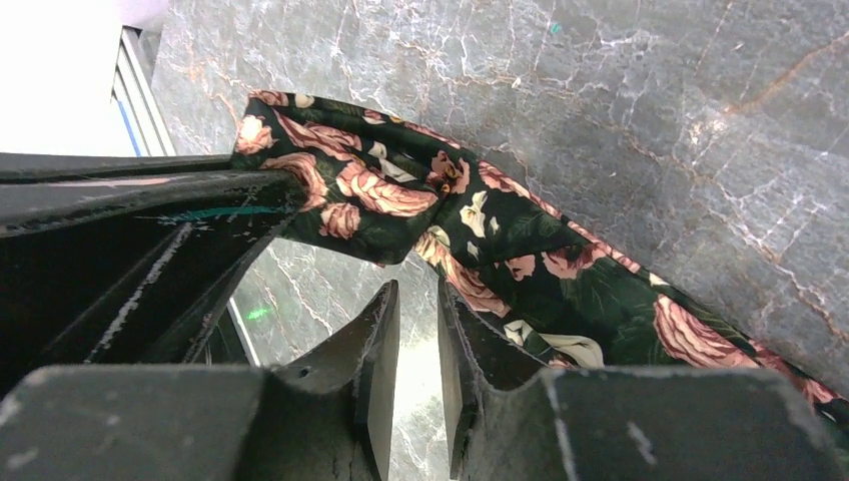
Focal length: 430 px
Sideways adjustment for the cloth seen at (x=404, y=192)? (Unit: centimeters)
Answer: left: 0.4
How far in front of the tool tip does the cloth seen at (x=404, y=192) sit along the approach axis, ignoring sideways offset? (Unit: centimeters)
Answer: 2.1
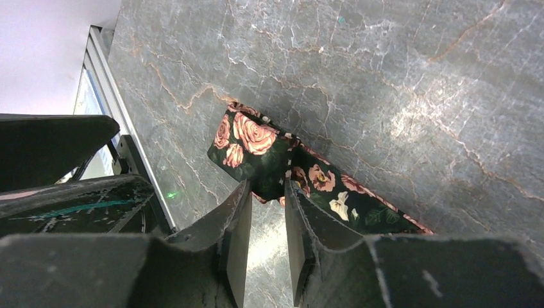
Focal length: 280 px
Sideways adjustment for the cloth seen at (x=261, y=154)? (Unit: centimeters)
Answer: left: 0.3
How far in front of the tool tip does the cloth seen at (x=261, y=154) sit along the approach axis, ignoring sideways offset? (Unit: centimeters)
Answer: 1.5
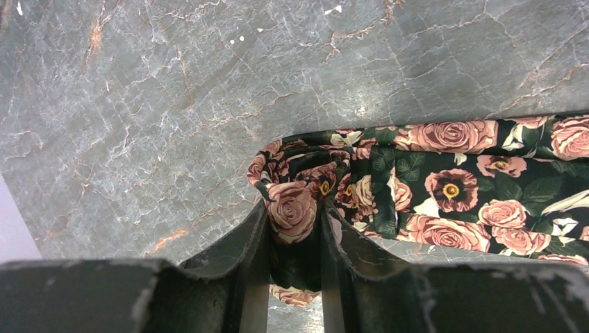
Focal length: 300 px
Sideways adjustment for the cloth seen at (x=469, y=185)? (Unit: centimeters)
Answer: right: 8.2
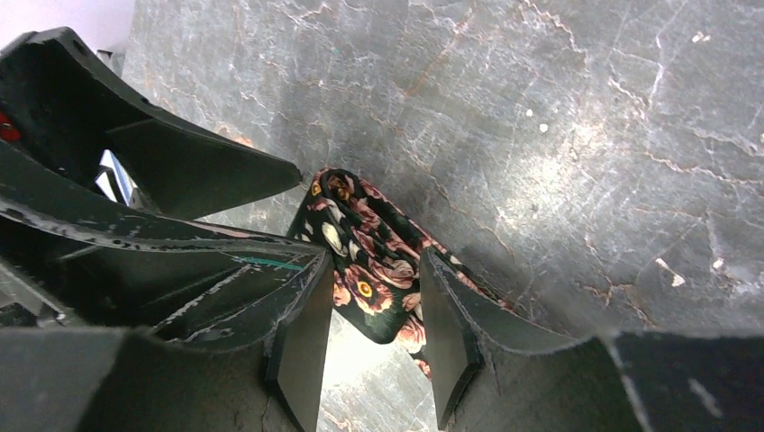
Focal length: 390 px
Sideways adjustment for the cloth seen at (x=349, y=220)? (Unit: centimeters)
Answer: left: 1.1
